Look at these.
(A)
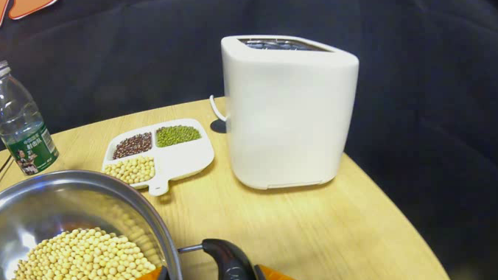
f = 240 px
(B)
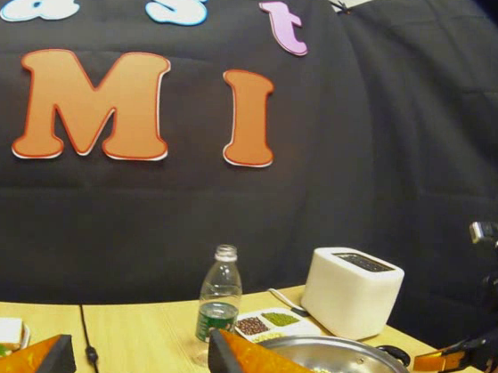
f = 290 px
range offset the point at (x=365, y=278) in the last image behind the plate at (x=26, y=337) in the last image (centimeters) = 15.8
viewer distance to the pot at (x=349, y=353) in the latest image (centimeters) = 34.3
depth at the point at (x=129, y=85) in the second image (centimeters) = 58.8
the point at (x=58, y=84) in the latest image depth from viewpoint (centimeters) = 50.5
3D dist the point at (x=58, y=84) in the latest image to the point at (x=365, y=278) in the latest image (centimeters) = 76.5
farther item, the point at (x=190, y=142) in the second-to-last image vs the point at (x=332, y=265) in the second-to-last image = point at (x=190, y=142) in the second-to-last image
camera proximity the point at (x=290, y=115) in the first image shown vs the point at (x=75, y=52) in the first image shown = point at (x=290, y=115) in the first image shown
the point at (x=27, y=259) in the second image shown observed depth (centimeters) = 46.6
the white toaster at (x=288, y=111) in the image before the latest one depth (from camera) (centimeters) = 19.5
